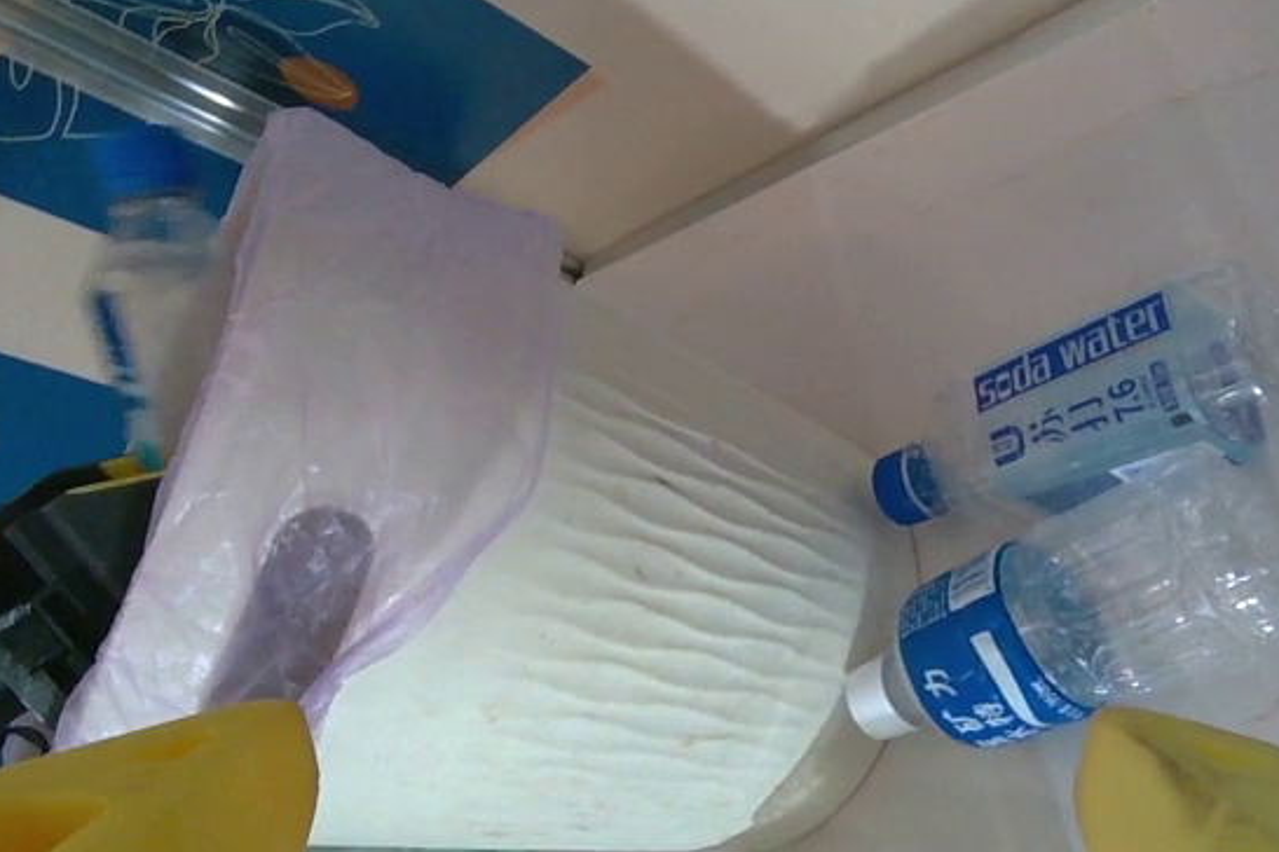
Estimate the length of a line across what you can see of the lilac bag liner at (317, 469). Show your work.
True span ≈ 8.4 cm
Edges: (185, 426), (503, 530)
Span in the image = √((503 − 185)² + (530 − 426)²) = 335 px
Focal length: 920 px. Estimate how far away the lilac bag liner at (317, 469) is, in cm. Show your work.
Distance = focal length × true span ÷ span in the image = 920 × 8.4 ÷ 335 = 23.1 cm
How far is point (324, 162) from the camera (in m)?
0.272
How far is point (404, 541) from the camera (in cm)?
24.4
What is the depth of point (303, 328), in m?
0.234
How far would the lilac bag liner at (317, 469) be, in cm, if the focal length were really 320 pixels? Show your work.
Distance = focal length × true span ÷ span in the image = 320 × 8.4 ÷ 335 = 8.0 cm
